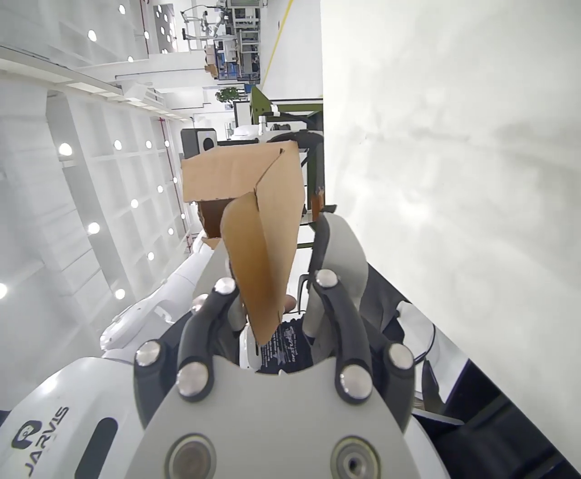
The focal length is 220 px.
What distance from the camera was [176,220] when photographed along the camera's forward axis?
231.89 inches

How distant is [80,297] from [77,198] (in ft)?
5.550

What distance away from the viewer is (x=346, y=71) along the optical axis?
436 mm

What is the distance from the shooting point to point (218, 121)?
17.749 ft

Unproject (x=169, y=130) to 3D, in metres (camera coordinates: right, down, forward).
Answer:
(-3.143, -2.547, 5.671)

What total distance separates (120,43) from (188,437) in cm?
637.4

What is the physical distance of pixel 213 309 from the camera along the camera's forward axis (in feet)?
0.251

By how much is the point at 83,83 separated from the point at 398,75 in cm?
478.0

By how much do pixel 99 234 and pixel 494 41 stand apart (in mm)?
5112

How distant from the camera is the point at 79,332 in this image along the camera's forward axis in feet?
10.331

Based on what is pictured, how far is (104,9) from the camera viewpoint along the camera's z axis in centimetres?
354.6

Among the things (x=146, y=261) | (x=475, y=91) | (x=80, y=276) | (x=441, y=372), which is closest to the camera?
(x=475, y=91)

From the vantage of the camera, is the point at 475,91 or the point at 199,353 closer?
the point at 199,353

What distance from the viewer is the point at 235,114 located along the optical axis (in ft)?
4.889

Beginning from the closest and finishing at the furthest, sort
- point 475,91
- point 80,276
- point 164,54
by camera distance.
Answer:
point 475,91, point 80,276, point 164,54

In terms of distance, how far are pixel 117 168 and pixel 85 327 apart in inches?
115.43

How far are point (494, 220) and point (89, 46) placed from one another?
18.792 feet

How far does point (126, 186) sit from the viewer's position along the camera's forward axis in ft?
14.070

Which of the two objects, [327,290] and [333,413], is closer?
[333,413]

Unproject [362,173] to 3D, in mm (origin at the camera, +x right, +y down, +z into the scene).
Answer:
(155, -107, 438)

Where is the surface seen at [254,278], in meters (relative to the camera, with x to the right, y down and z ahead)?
(-0.015, 0.024, 0.101)

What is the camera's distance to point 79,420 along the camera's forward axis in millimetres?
207

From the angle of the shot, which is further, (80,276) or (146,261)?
(146,261)
